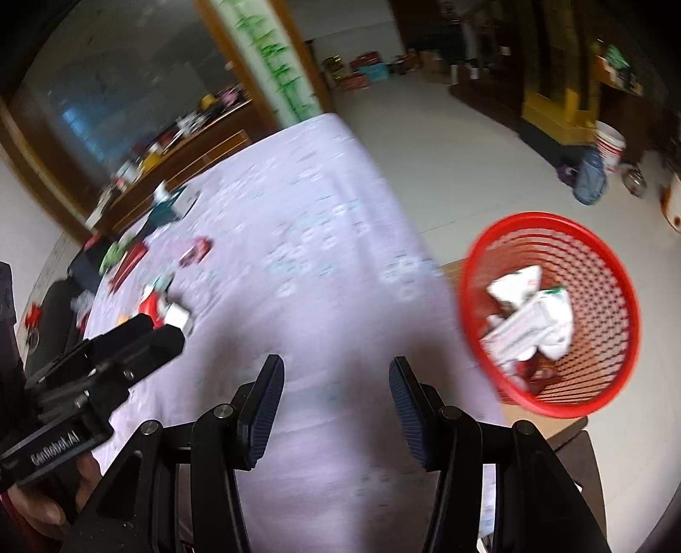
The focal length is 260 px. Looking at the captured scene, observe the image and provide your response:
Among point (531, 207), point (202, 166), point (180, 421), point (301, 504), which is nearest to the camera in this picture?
point (301, 504)

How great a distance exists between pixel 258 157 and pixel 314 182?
0.287 m

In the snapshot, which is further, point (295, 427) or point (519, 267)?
point (519, 267)

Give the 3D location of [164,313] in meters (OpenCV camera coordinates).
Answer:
(-0.250, 0.029, 0.323)

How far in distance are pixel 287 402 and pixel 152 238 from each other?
0.640 meters

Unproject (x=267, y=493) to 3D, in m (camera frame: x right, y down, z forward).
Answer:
(-0.064, 0.187, 0.186)

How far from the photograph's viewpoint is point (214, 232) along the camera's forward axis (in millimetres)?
459

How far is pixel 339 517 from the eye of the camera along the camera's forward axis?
0.514 feet

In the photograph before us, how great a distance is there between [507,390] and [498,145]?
6.731 feet

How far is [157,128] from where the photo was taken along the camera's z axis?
2.423m

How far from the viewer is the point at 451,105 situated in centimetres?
196.0

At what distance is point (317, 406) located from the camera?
223 millimetres

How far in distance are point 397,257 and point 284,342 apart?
15.0cm

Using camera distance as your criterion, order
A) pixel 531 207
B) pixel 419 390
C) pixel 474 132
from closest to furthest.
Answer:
pixel 419 390 < pixel 531 207 < pixel 474 132

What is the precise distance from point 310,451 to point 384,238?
0.779 feet

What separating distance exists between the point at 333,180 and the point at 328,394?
0.328 meters

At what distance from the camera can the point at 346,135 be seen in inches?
19.62

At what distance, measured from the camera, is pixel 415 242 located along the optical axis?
0.281 m

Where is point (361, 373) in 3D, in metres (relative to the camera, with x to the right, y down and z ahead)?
(0.023, 0.071, 0.224)

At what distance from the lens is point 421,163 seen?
156.8cm

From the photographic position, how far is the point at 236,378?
0.270 meters

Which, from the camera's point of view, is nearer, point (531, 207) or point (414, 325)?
point (414, 325)

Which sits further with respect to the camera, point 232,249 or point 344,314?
point 232,249
